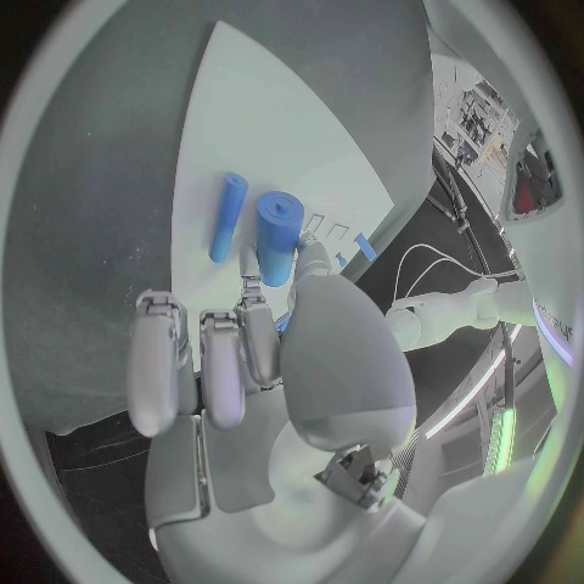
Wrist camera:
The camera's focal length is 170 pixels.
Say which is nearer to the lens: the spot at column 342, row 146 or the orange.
I can't answer that: there isn't an orange in the photo.
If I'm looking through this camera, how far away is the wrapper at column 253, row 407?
I can't tell, because I don't see any wrapper.
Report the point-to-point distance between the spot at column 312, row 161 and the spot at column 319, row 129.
about 2.1 centimetres
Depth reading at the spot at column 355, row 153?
about 13.0 centimetres
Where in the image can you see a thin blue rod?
column 226, row 218
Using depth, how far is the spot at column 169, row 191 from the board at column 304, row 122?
about 8.9 centimetres
